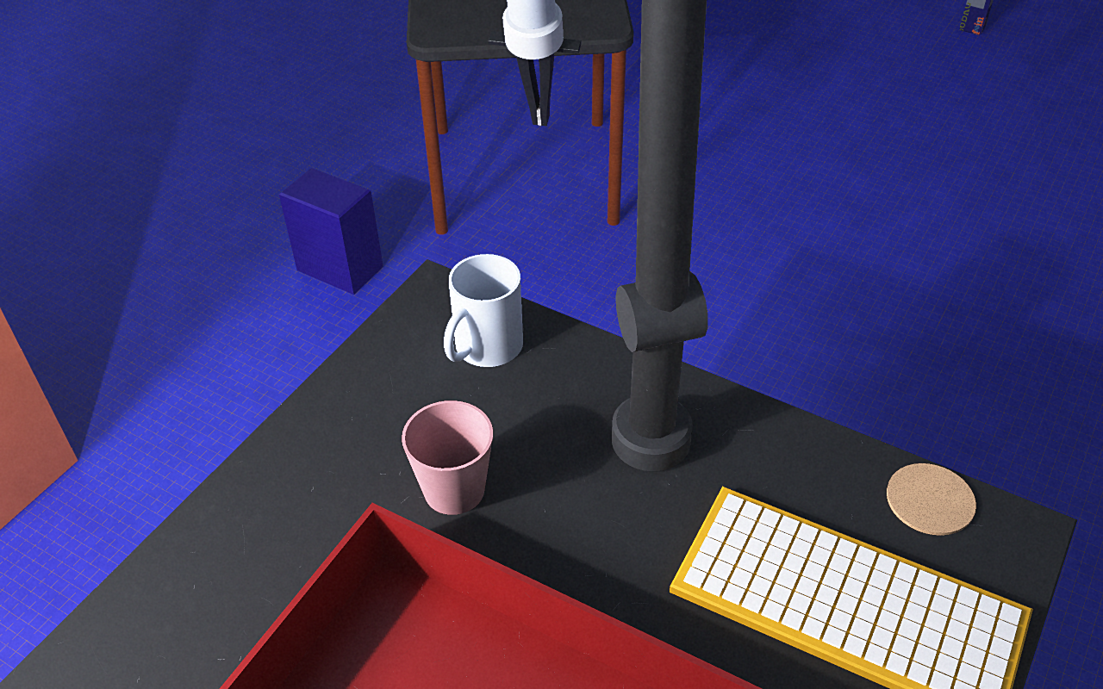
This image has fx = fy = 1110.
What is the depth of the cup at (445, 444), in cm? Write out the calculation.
True size ≈ 10.8 cm
Edges: (436, 509), (452, 400)
Apparent size = √((452 − 436)² + (509 − 400)²) = 110 px
Depth = focal length × true size ÷ apparent size = 1110 × 10.8 ÷ 110 = 109.0 cm
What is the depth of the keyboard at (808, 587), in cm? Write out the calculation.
True size ≈ 30.0 cm
Edges: (693, 542), (1016, 670)
Apparent size = √((1016 − 693)² + (670 − 542)²) = 347 px
Depth = focal length × true size ÷ apparent size = 1110 × 30.0 ÷ 347 = 96.0 cm
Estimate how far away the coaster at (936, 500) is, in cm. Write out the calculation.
True size ≈ 8.5 cm
Edges: (888, 484), (973, 513)
Apparent size = √((973 − 888)² + (513 − 484)²) = 90 px
Depth = focal length × true size ÷ apparent size = 1110 × 8.5 ÷ 90 = 104.8 cm
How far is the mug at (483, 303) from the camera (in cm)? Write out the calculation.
True size ≈ 12.4 cm
Edges: (483, 254), (483, 366)
Apparent size = 366 − 254 = 112 px
Depth = focal length × true size ÷ apparent size = 1110 × 12.4 ÷ 112 = 122.9 cm
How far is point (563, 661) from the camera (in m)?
0.988
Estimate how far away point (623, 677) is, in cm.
97.7
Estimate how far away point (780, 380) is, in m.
2.126
